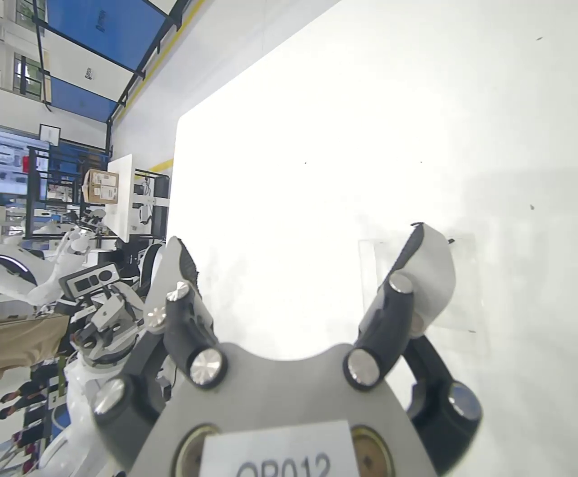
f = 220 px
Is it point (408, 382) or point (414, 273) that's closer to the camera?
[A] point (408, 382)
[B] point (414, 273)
B
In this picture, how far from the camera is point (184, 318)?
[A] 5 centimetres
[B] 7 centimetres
B
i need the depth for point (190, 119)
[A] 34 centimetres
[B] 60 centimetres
B
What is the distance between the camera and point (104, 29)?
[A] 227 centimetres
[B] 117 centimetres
A
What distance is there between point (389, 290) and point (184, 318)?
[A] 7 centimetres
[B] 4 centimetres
A
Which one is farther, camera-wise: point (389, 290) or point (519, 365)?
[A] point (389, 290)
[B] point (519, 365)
B
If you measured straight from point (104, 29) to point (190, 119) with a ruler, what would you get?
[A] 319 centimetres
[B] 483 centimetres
A
